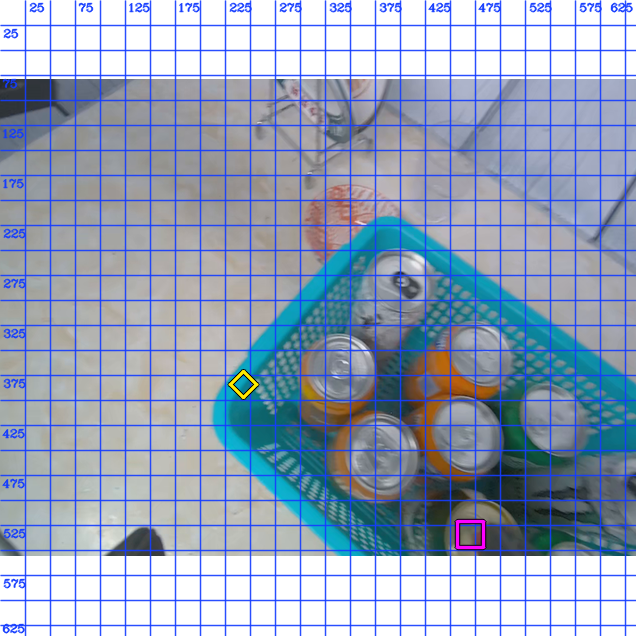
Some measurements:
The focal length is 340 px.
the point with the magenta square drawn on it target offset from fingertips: 102 mm right, 132 mm down and 91 mm forward
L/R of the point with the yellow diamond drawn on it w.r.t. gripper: Left
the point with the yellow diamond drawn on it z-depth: 267 mm
